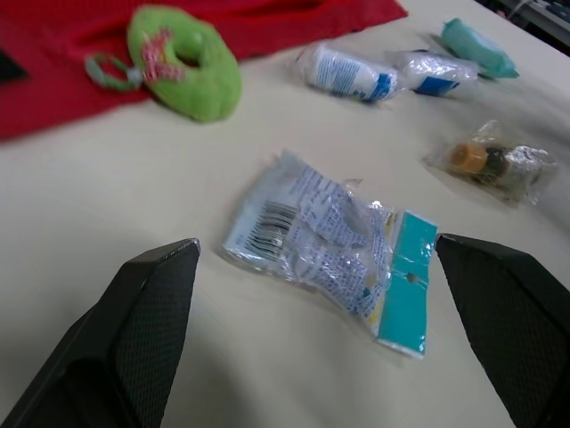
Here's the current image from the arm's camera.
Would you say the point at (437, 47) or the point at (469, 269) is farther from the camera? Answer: the point at (437, 47)
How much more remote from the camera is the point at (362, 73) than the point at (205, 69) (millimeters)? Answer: about 58 millimetres
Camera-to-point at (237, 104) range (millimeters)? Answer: about 206 millimetres
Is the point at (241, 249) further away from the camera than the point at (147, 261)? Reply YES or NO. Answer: YES
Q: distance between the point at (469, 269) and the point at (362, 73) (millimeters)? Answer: about 194 millimetres
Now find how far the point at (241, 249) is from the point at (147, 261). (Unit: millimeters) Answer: about 67 millimetres
